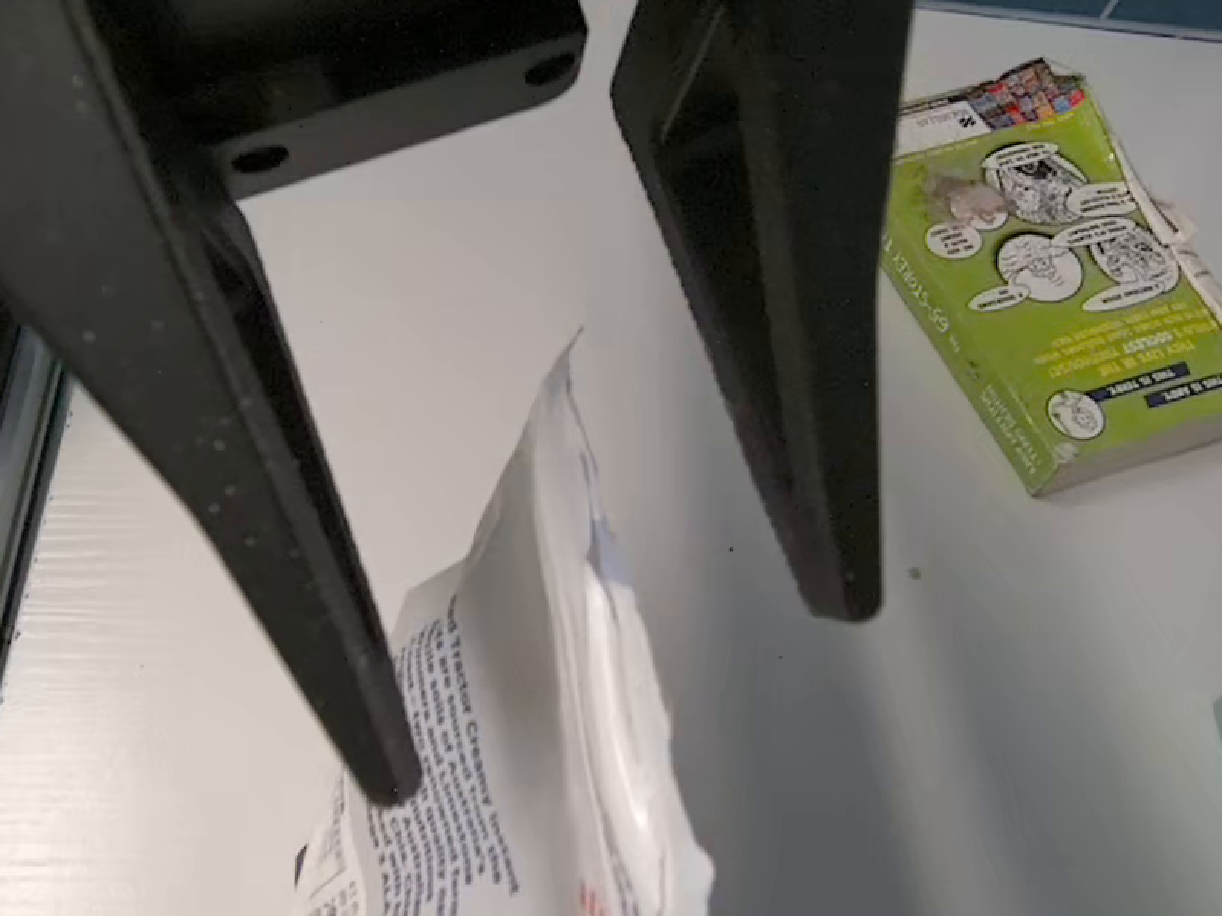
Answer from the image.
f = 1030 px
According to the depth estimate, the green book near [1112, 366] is 43cm from the camera.
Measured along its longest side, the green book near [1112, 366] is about 19cm.
